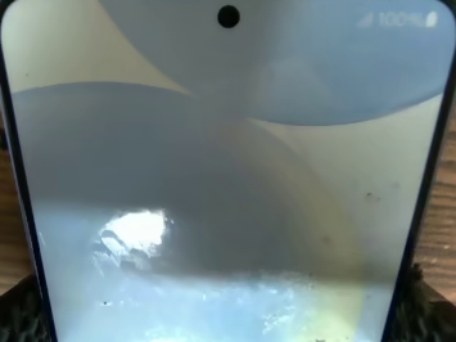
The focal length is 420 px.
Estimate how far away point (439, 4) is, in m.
0.066
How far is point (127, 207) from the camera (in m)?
0.083
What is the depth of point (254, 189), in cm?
8.1
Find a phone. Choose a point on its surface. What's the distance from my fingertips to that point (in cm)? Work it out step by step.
Where the fingertips would meet: pixel (200, 300), depth ≈ 9.5 cm
Phone: pixel (226, 104), depth ≈ 7.4 cm
Ahead = object depth − fingertip depth = 7.4 − 9.5 = -2.1 cm
Right of the fingertips ≈ 0.5 cm
Down from the fingertips ≈ -4.2 cm
Straight-line distance = √(ahead² + right² + down²) = √((-2.1)² + 0.5² + (-4.2)²) = 4.7 cm
